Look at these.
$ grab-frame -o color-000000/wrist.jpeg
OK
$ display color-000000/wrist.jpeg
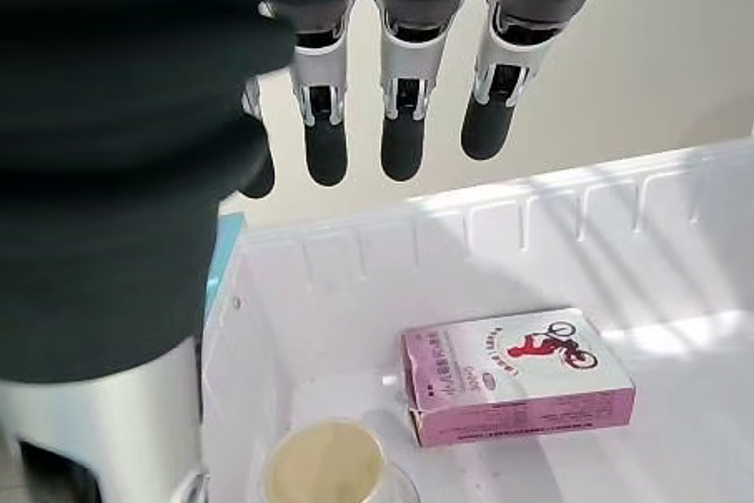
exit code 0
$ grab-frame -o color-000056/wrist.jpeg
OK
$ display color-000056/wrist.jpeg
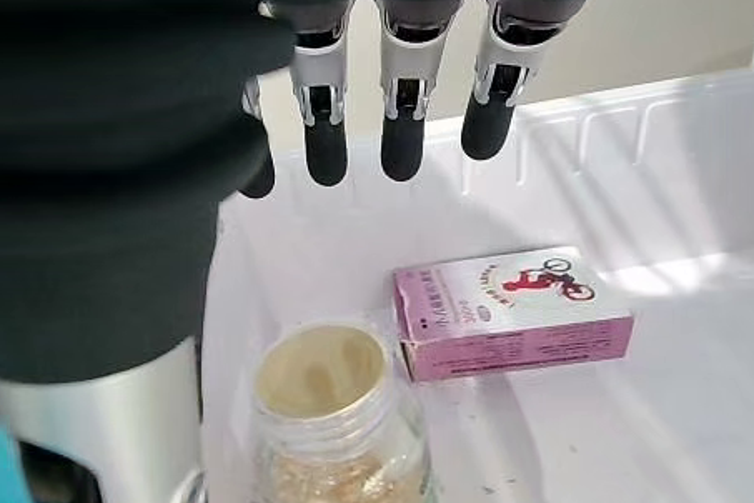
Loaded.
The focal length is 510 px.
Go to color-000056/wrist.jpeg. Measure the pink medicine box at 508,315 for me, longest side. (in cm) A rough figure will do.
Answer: approximately 11cm
